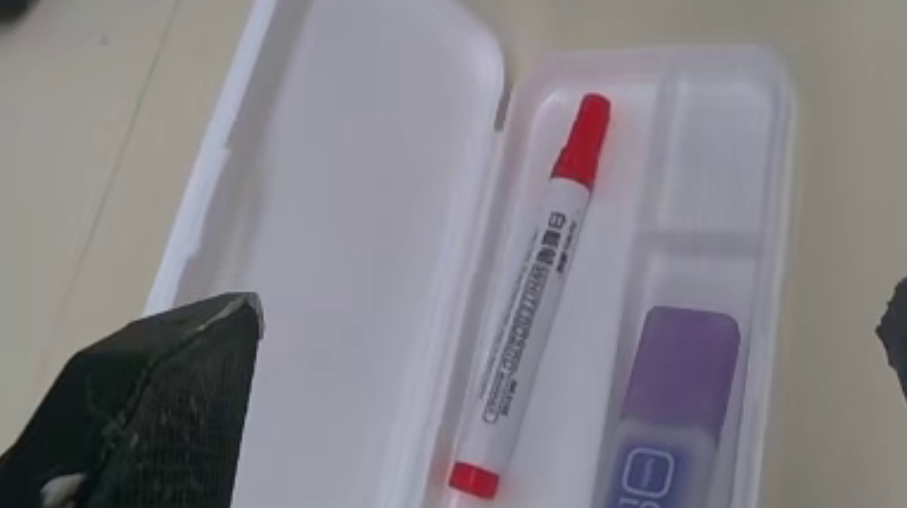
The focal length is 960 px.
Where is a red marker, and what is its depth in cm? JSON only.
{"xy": [492, 414], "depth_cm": 26.8}
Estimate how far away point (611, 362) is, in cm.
26.9
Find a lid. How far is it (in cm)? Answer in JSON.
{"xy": [335, 188], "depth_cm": 25.8}
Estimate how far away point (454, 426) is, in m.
0.28
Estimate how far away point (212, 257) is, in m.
0.23
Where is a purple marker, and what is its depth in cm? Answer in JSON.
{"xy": [651, 497], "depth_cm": 24.9}
